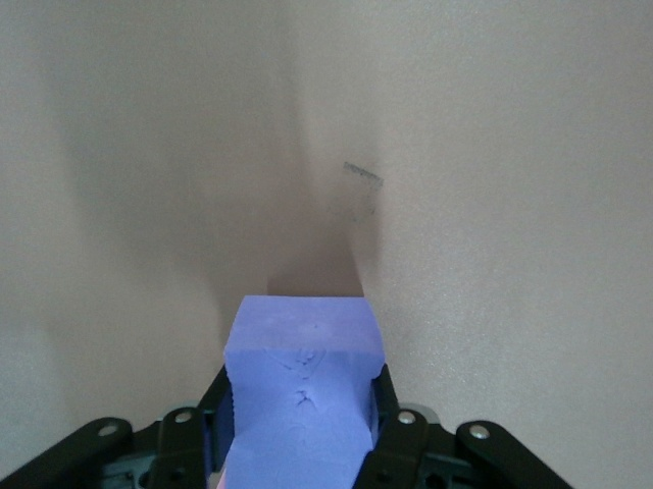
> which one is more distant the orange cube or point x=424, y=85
I can't spot any orange cube.
> Distance of point x=273, y=24 from the lens?
16.9 cm
> Is the purple cube farther from the camera than point x=634, y=333, or is it the other way around?
point x=634, y=333
> What depth does the camera see point x=350, y=89 at?
17.4 cm
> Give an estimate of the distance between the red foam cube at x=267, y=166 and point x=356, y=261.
This image doesn't seem to have a red foam cube in it.
